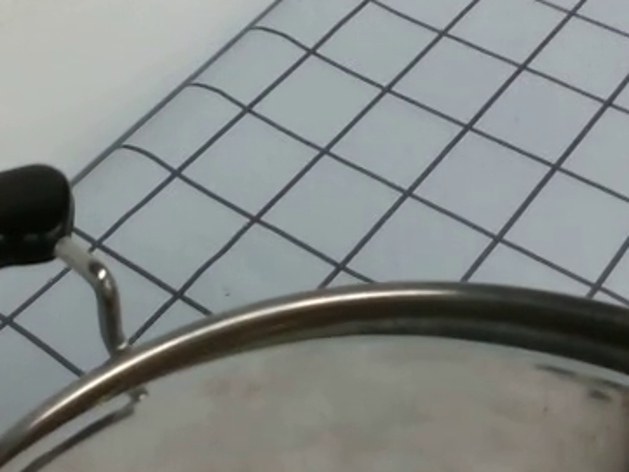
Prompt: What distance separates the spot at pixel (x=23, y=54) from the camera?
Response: Depth: 15.1 in.

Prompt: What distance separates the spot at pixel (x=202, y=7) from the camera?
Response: Depth: 18.7 in.

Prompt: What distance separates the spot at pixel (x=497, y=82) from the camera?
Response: Depth: 21.2 in.

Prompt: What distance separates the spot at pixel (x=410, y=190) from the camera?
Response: Depth: 19.3 in.

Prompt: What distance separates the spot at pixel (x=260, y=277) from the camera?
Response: Depth: 17.7 in.

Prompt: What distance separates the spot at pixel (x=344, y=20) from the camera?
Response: Depth: 22.2 in.

